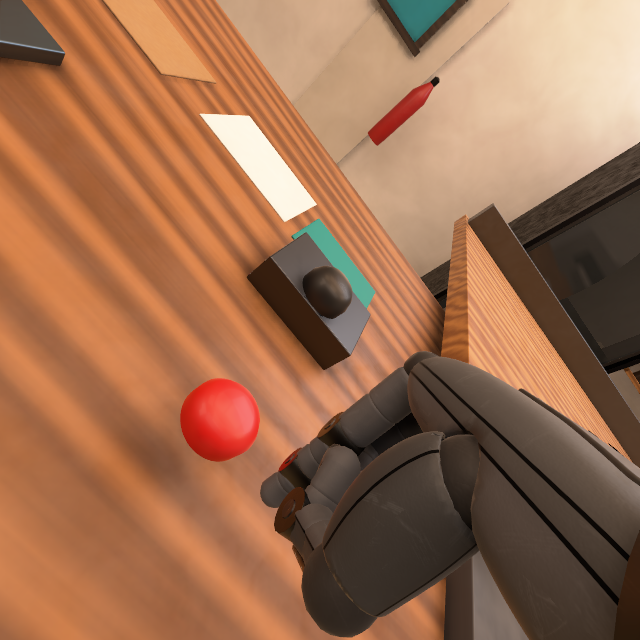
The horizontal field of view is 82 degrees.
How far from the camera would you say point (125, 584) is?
18.9 centimetres

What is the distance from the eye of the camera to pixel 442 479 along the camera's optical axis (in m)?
0.071

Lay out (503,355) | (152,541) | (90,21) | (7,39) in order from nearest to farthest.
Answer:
(152,541), (7,39), (90,21), (503,355)

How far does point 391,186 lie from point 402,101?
64.8cm

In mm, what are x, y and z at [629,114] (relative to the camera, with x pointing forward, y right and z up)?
(2305, 1931, 1282)

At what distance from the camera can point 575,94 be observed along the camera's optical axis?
7.697 feet

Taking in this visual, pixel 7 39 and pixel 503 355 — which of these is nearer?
pixel 7 39

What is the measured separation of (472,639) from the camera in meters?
0.324

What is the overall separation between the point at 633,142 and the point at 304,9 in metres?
2.378

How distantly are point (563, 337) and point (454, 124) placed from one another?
1914 mm

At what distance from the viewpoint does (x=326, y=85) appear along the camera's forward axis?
9.043 ft

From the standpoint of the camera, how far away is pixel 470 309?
69.7cm

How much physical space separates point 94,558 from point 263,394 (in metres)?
0.160

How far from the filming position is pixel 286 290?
1.216ft

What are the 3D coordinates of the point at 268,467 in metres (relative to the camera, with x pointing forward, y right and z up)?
(0.289, -0.040, -0.115)

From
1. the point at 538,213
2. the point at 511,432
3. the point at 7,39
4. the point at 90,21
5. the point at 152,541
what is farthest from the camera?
the point at 538,213

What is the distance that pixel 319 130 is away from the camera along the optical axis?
2.912 meters

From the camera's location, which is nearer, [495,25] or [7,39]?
[7,39]

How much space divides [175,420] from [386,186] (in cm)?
300.7

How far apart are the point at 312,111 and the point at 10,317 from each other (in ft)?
10.214

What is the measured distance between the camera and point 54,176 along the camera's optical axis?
274 millimetres

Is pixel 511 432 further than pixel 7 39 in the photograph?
No

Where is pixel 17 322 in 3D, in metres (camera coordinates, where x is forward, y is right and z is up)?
(0.210, -0.172, -0.001)
